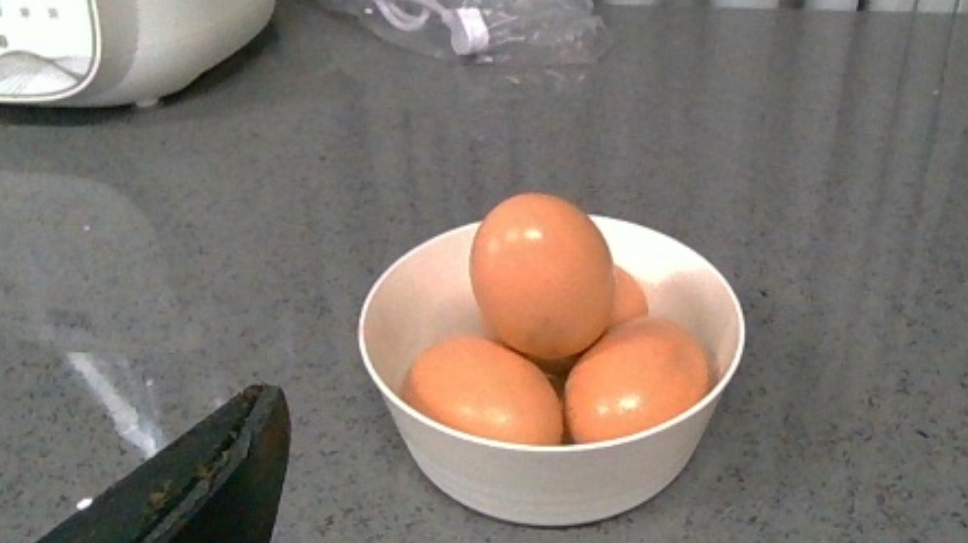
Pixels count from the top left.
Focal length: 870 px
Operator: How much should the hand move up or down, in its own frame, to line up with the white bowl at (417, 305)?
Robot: 4.0 in down
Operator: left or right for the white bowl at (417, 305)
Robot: left
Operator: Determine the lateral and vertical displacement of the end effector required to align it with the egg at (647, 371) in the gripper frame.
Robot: 0.7 in to the right; 3.8 in down
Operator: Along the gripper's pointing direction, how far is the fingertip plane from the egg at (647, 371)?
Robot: around 4.9 in
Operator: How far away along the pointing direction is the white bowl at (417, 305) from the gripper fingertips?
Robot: around 6.6 in
